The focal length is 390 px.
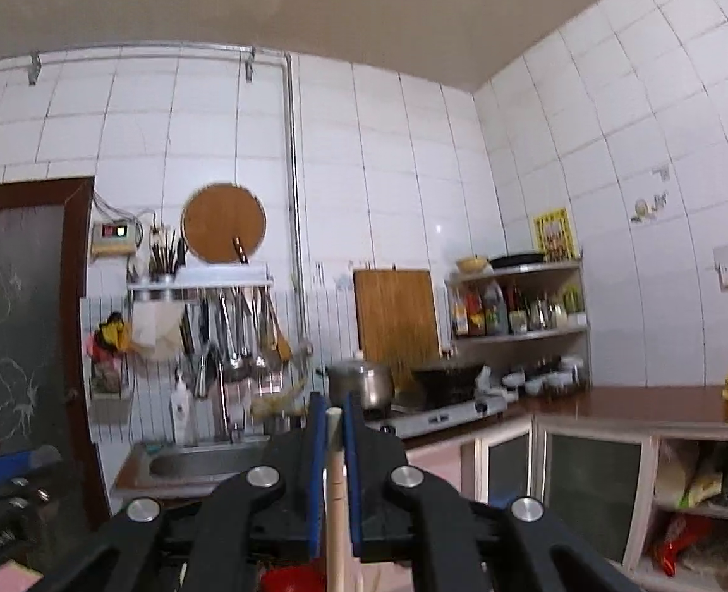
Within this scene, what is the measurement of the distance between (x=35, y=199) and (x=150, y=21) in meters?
1.010

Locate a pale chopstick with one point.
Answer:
[334, 492]

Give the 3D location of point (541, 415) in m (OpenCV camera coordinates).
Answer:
(0.723, 0.474, 1.407)

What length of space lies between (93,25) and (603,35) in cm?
259.4

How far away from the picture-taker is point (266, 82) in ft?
5.790

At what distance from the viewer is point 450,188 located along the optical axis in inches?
85.86

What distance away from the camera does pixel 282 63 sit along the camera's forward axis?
181.3 centimetres

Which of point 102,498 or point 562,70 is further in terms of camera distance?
point 562,70

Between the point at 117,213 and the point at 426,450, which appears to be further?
the point at 117,213

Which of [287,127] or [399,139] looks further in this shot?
[399,139]

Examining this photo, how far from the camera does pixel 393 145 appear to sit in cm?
204.8

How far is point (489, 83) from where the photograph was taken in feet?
7.472

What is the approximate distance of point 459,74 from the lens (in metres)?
2.206

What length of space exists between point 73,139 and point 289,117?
3.518 ft

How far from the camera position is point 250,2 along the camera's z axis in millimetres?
1396

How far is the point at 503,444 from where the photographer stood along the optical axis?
136.1 centimetres

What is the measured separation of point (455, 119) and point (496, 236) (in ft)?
2.656

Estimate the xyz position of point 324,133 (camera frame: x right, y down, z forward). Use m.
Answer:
(-0.191, -0.830, 1.867)
